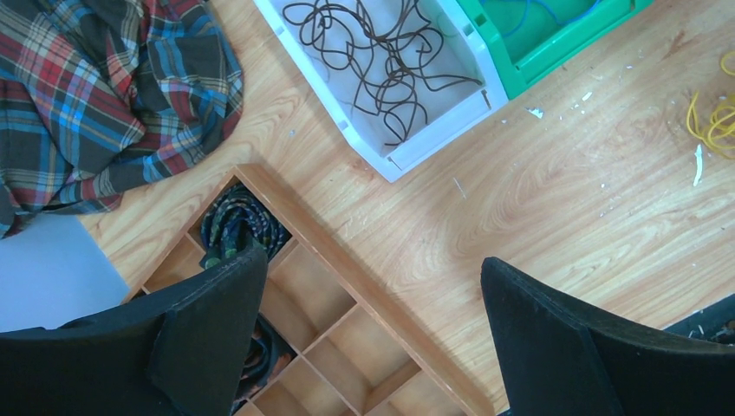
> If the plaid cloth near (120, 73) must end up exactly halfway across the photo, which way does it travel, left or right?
right
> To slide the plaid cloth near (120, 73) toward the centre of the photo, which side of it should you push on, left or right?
left
